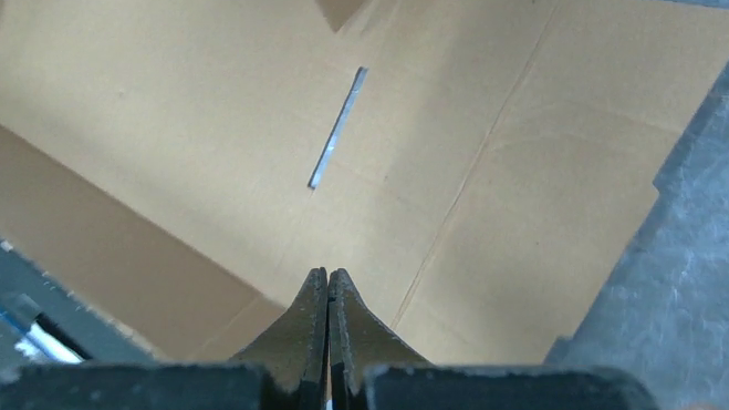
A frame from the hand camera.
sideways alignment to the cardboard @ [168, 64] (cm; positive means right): -8.6
